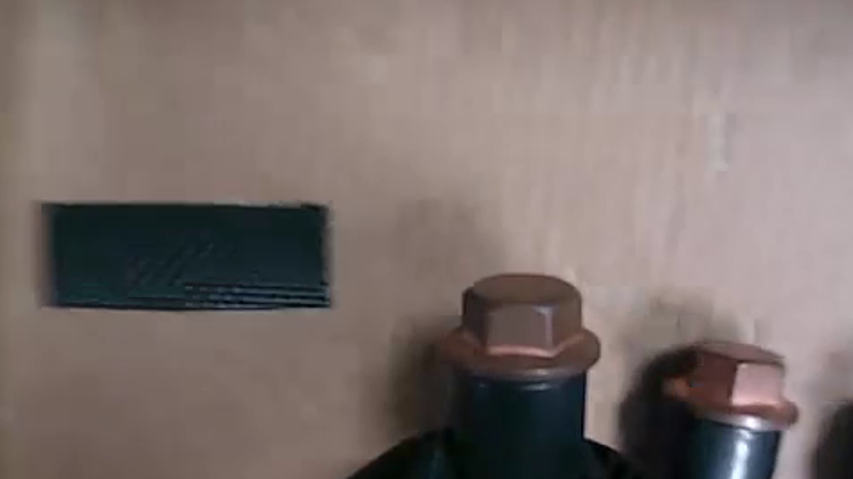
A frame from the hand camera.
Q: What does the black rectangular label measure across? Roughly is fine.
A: 18 mm
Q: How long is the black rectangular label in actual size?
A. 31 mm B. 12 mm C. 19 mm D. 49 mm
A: D
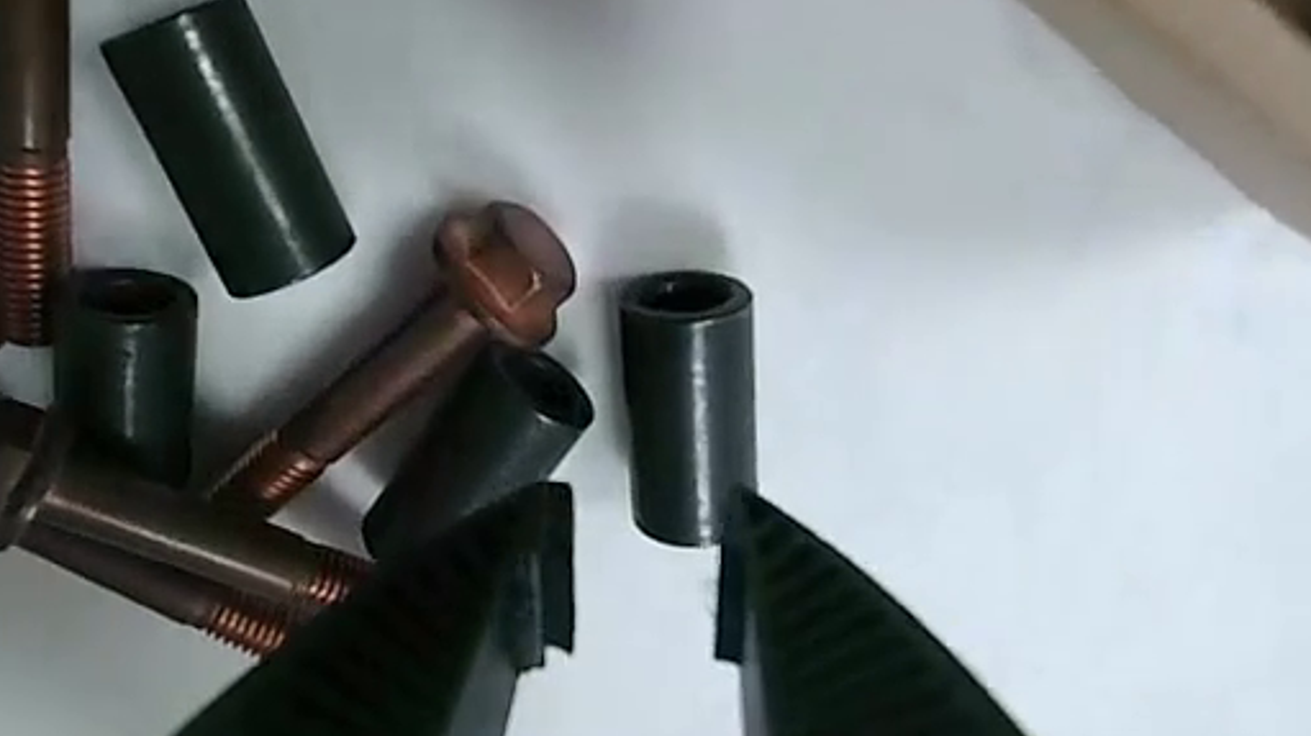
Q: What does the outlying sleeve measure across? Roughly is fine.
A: 17 mm
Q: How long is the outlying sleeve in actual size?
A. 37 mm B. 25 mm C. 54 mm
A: A
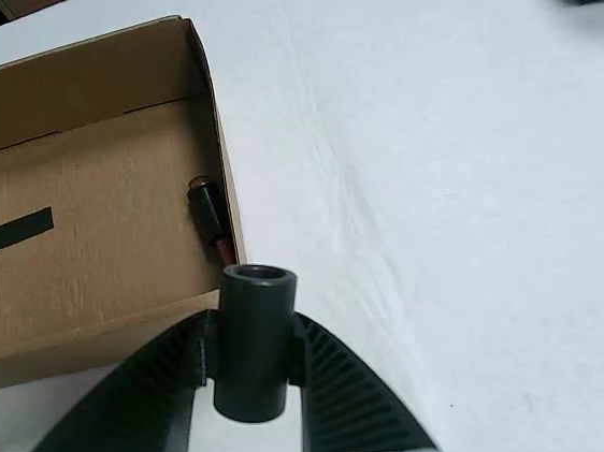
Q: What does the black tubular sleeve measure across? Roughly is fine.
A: 19 mm
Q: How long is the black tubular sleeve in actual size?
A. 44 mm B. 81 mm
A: A
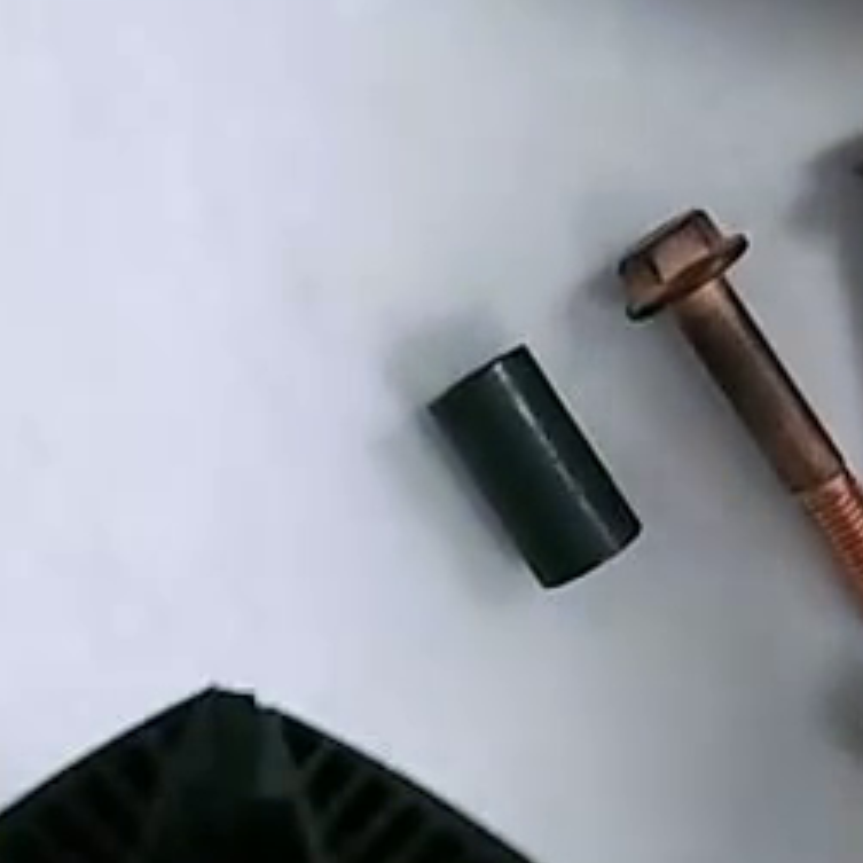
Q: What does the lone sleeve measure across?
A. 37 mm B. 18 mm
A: B
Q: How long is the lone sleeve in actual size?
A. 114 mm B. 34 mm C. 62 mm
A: B
